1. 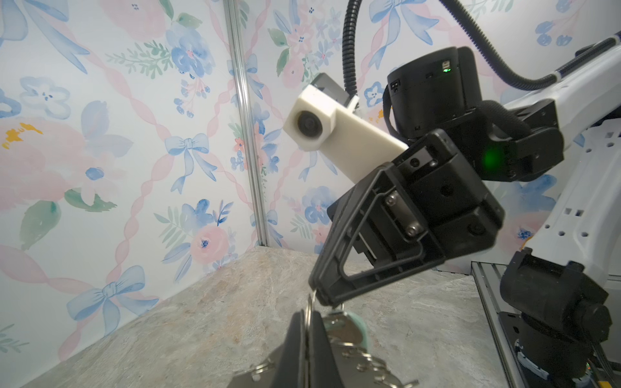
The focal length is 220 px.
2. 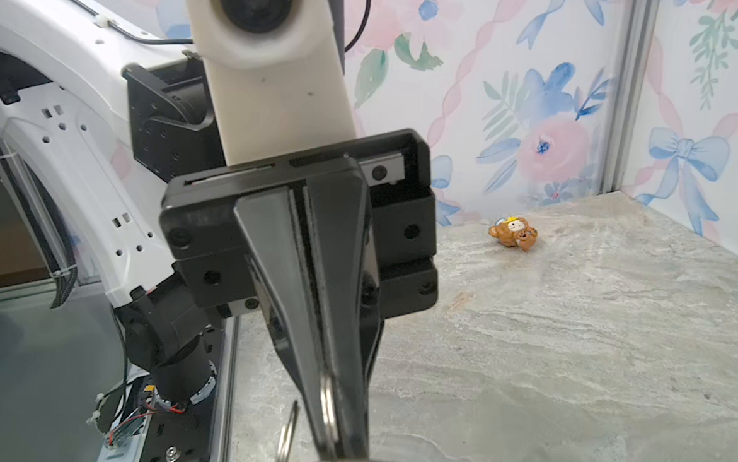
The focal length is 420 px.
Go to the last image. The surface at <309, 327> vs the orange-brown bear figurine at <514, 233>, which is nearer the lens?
The surface at <309, 327>

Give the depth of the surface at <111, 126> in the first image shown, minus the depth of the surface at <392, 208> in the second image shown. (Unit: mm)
348 mm

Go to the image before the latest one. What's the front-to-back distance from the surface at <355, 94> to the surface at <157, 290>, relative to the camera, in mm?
417 mm

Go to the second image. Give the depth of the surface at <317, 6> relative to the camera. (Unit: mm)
113 mm

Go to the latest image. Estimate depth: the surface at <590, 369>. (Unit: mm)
470 mm

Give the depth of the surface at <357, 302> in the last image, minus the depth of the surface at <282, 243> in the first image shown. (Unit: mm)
-773 mm

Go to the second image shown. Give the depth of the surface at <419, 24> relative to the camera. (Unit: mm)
680 mm

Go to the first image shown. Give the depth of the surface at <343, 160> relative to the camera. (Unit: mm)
172 mm

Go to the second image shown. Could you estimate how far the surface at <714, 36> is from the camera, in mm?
641 mm

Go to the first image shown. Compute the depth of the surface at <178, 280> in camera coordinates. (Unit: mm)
637 mm

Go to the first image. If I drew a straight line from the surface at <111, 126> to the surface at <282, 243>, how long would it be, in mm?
625 mm

